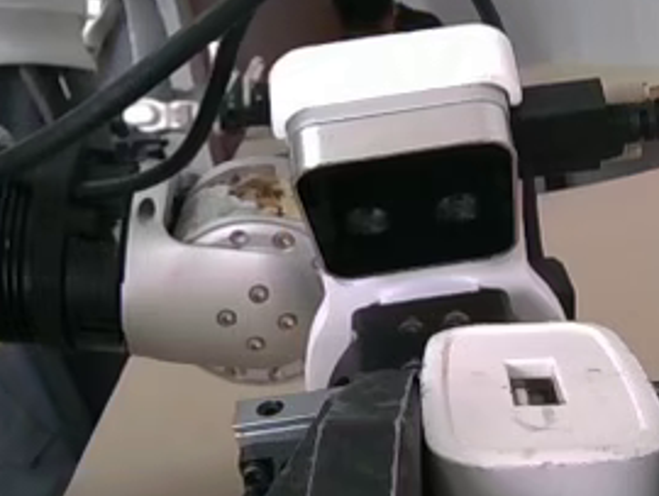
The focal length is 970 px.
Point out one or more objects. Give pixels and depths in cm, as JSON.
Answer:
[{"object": "charger", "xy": [545, 467], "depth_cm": 7.6}]

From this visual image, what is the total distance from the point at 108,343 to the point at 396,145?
143 mm

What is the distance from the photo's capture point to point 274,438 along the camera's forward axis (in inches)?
7.69

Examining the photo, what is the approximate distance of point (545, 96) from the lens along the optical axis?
0.679 feet

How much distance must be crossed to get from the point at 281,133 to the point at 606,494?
121 millimetres

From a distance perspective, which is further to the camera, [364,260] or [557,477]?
[364,260]

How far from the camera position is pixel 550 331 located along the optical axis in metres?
0.100

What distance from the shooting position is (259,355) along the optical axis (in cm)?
28.3

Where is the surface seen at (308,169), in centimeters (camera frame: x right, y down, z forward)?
(-0.3, -1.4, 17.9)

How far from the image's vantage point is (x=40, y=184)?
0.890 feet

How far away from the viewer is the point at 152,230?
27.5 centimetres

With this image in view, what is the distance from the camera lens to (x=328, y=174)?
0.180m

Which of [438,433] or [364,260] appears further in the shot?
[364,260]

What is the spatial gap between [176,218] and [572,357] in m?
0.207

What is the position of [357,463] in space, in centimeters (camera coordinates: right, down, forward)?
(0.2, 1.7, 7.3)

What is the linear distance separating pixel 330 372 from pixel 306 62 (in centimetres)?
7.0

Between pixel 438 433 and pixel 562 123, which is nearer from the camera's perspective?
pixel 438 433

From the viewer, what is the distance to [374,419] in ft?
0.262
